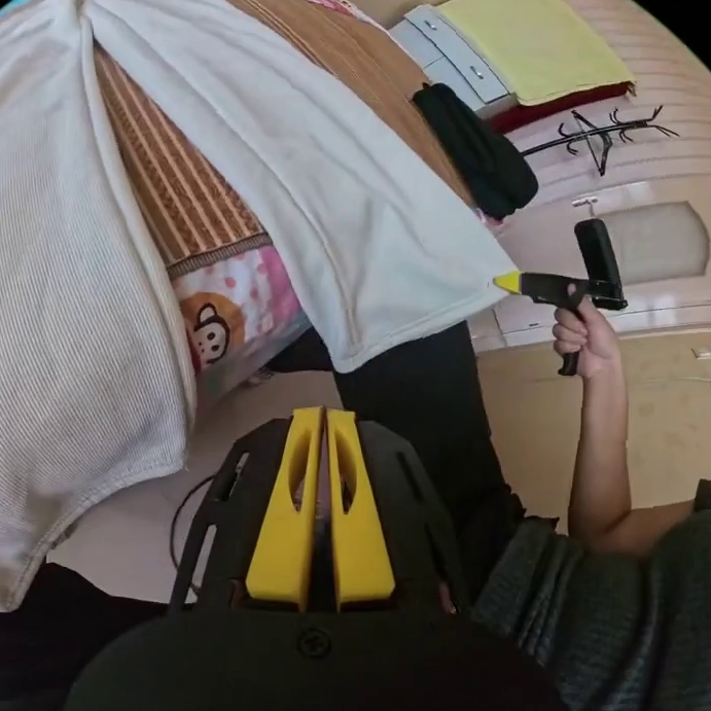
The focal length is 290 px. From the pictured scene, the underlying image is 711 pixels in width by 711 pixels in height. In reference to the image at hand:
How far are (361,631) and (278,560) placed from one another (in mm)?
28

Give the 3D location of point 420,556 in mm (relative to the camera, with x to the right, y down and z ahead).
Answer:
(18, 50, 61)

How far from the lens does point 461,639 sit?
0.121 ft

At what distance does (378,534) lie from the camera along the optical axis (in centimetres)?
6.7

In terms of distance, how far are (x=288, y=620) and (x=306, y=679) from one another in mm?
13

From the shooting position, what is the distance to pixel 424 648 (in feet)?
0.12

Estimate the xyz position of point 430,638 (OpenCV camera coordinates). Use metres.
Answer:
(0.016, 0.053, 0.037)

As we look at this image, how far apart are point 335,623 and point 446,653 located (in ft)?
0.08

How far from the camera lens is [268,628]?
37mm

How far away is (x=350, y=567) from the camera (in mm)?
58

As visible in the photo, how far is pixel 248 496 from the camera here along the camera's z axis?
0.241 ft

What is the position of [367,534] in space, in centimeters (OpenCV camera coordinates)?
(0.4, 4.7, 6.7)

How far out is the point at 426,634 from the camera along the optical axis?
0.124ft

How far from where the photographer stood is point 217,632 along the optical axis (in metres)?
0.03

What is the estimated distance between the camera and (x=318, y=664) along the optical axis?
31 mm
